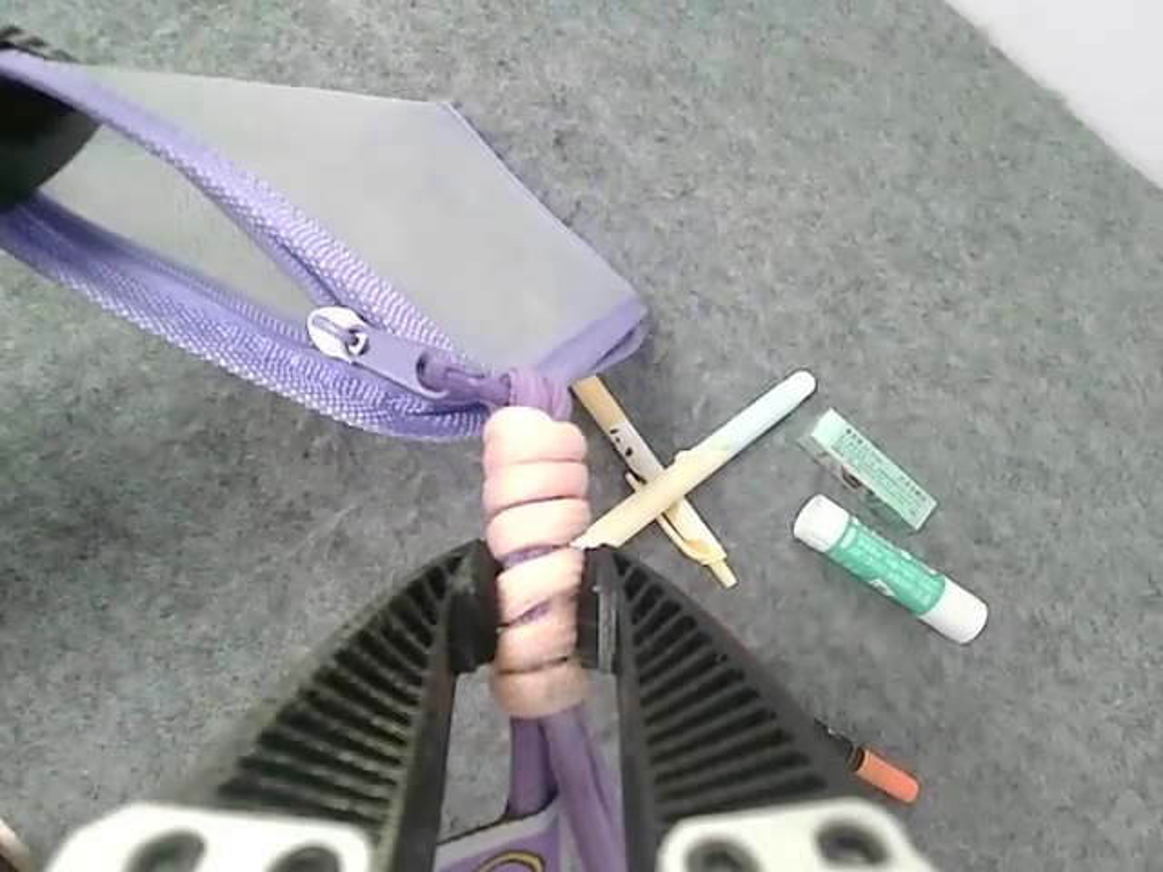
Moving from the green eraser to the yellow pen at (627, 445), does the horizontal pixel coordinate increase?
no

Turned a quarter turn clockwise, would the yellow pen at (627, 445) sit above the green eraser in the picture?
yes

